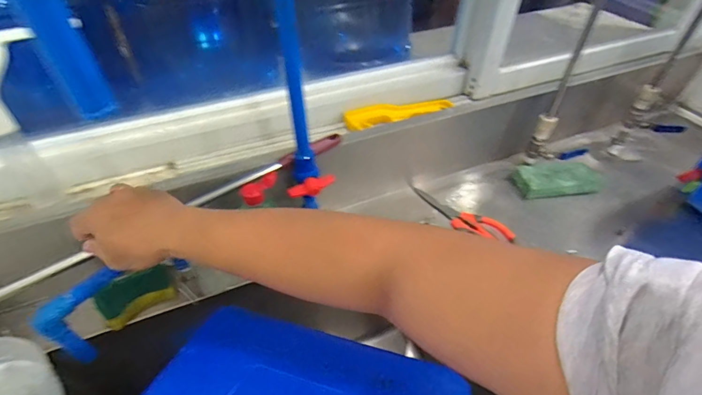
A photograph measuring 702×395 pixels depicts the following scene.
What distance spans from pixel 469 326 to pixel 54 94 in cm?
69.6

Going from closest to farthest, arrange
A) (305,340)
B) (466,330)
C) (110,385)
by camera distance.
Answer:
(466,330) → (305,340) → (110,385)

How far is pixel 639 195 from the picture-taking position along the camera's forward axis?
699mm

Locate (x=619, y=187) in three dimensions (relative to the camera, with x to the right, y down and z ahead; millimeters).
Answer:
(510, -18, 710)

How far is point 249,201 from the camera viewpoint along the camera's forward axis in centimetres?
50.9

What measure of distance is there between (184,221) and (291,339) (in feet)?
0.56

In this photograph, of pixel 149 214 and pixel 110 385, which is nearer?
pixel 149 214

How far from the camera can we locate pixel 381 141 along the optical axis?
2.350 ft

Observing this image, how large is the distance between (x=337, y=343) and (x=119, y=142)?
1.415 feet

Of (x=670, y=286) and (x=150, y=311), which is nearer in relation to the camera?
(x=670, y=286)

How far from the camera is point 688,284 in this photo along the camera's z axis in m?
0.16

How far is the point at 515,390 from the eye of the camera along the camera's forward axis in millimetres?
216

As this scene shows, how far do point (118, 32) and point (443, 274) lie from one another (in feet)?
2.10

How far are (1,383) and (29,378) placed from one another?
0.04 metres

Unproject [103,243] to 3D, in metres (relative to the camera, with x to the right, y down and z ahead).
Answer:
(-0.238, 0.044, 0.360)

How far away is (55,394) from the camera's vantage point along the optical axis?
0.45m

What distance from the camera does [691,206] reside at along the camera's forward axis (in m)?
0.68

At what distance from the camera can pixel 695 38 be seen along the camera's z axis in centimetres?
77.7

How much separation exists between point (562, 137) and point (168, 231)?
89.6 cm

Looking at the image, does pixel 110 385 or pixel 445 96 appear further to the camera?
pixel 445 96

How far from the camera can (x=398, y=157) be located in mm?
727

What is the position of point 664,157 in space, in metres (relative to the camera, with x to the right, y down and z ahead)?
(0.678, -0.087, 0.809)

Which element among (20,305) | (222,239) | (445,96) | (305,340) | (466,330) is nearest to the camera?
(466,330)
